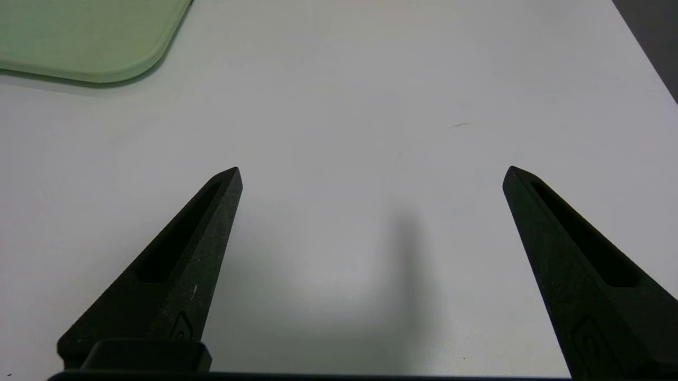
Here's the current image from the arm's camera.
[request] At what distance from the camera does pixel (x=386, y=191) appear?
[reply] Around 7.7 in.
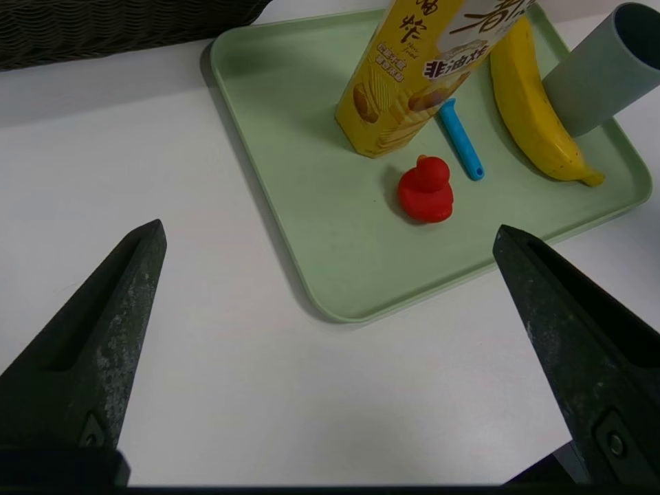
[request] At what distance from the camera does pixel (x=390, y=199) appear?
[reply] Around 14.7 in.
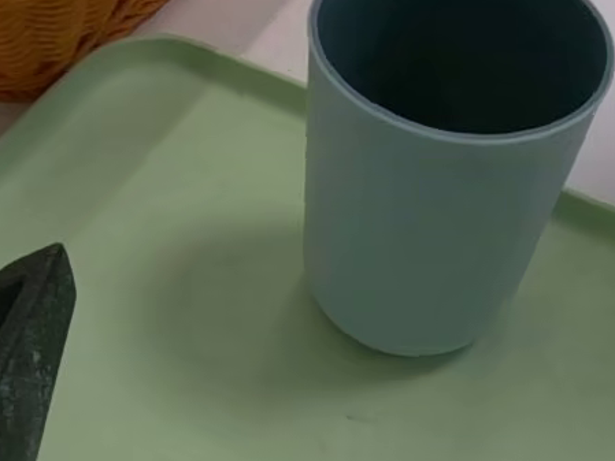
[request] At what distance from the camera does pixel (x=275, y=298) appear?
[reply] Around 11.3 in.
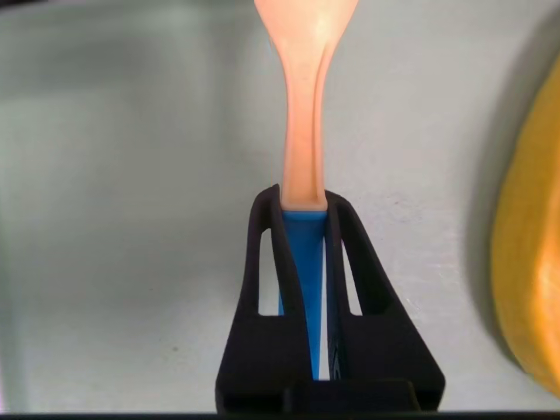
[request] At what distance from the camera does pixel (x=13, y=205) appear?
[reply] Around 7.8 in.
